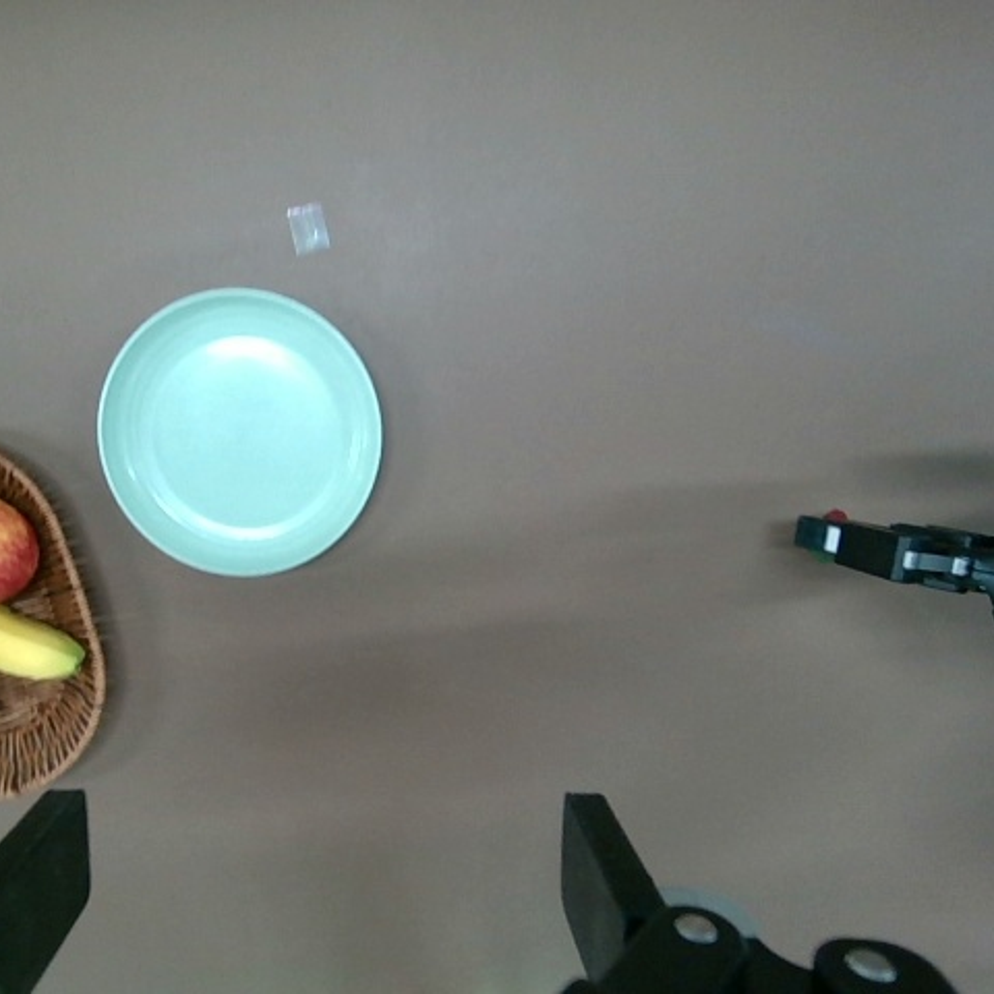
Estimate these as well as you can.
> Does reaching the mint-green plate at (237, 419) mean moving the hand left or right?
Looks like left.
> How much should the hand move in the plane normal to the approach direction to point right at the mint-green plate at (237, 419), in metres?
Go 0.092 metres left and 0.088 metres up.
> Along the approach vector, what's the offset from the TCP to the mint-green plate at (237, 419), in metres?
Around 0.417 metres forward.
